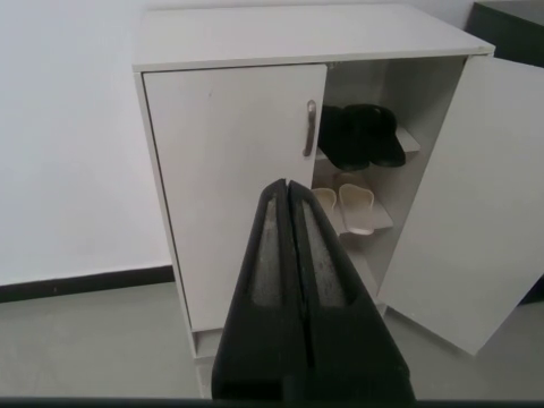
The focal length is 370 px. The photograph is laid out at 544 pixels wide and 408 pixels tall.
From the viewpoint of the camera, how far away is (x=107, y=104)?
2.453 ft

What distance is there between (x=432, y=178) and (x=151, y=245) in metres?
0.73

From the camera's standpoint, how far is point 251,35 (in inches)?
21.18

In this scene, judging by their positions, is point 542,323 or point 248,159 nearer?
point 248,159

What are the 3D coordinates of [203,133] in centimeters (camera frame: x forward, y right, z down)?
(52.2, -9.8, -10.0)

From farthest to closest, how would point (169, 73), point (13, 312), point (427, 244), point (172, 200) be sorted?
point (13, 312) > point (427, 244) > point (172, 200) > point (169, 73)

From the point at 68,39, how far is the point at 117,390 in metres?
0.80

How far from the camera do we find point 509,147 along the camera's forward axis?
0.60 m

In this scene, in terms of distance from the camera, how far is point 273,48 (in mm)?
500

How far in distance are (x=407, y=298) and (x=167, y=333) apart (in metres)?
0.64

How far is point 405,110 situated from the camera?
0.77m

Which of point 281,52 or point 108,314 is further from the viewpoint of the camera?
point 108,314

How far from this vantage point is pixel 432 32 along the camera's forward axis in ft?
1.91

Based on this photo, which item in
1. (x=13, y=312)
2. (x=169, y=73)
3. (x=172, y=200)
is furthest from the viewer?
(x=13, y=312)

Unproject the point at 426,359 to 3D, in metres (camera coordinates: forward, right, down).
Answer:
(1.008, 0.417, 0.422)

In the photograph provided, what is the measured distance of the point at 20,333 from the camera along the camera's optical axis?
0.97 meters

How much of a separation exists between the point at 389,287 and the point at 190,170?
591 mm

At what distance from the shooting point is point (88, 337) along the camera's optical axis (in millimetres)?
982

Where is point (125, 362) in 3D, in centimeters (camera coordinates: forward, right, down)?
(94.1, -38.4, 41.3)

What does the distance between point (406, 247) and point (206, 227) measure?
1.443ft

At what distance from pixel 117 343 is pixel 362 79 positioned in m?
0.91

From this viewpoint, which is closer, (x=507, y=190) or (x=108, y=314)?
(x=507, y=190)

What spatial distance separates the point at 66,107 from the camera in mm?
734
